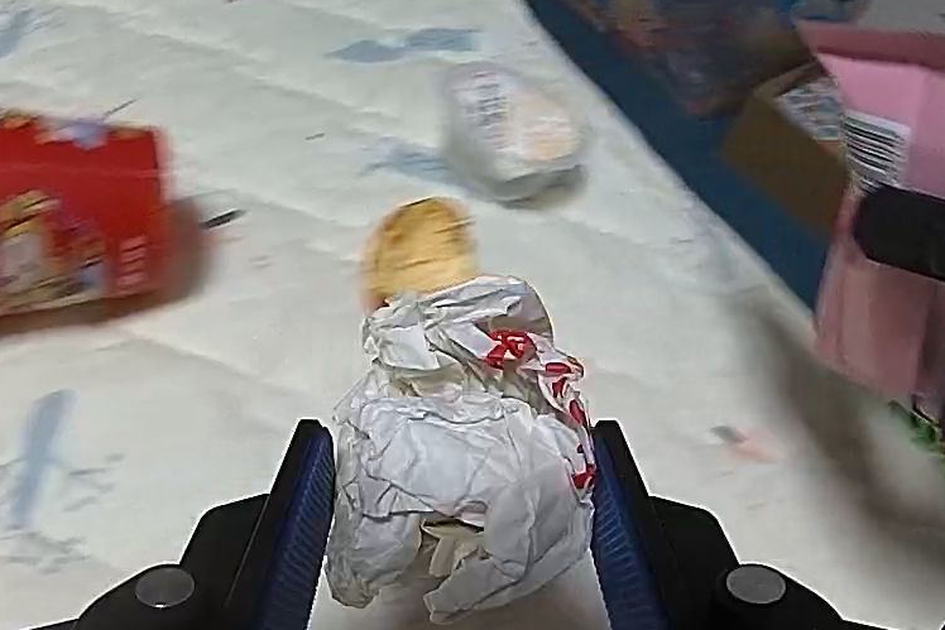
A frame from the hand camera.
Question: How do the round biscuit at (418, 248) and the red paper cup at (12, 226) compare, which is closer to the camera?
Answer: red paper cup

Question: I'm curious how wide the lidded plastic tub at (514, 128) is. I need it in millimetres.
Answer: 64

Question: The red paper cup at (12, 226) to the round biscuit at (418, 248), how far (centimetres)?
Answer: 14.0

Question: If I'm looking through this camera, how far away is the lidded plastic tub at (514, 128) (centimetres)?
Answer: 33.2

